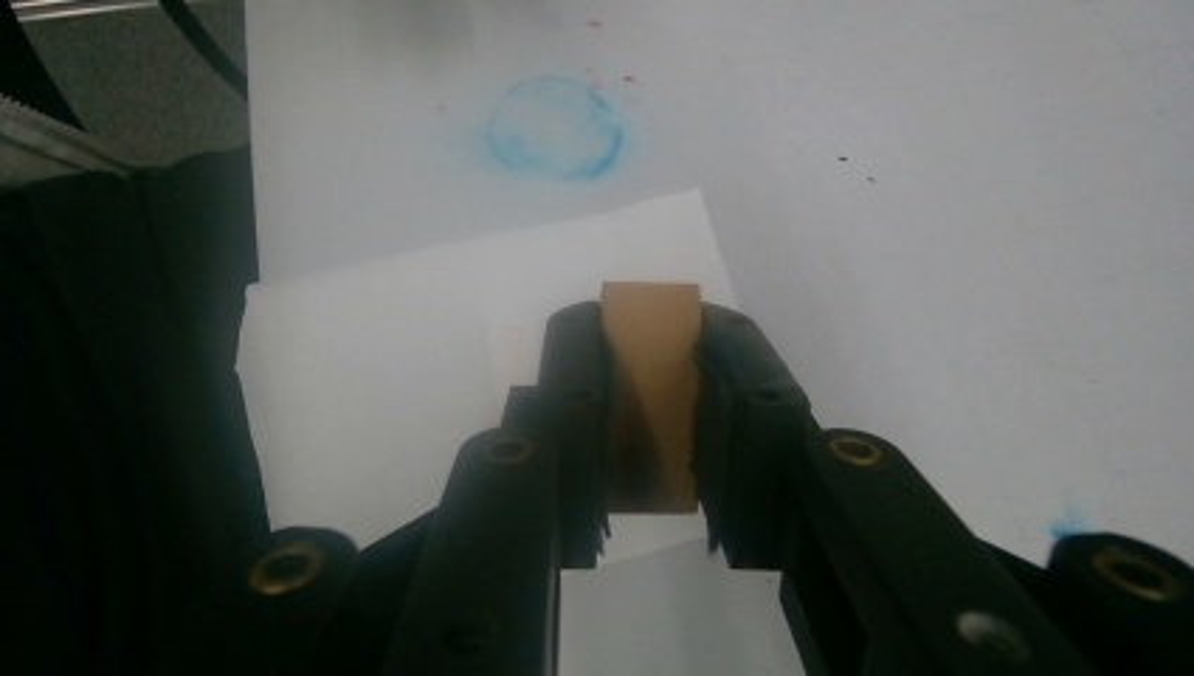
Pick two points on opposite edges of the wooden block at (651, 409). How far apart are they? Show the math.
Real size ≈ 3.6 cm
Endpoints: (651, 285), (651, 511)
Size in pixels = 511 − 285 = 226 px
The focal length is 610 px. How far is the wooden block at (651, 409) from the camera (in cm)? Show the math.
Depth = focal length × real size ÷ size in pixels = 610 × 3.6 ÷ 226 = 9.7 cm
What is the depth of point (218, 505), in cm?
17.4
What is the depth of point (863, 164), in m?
0.224
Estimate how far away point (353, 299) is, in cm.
19.6
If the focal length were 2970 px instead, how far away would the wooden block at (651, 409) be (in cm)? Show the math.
Depth = focal length × real size ÷ size in pixels = 2970 × 3.6 ÷ 226 = 47.3 cm
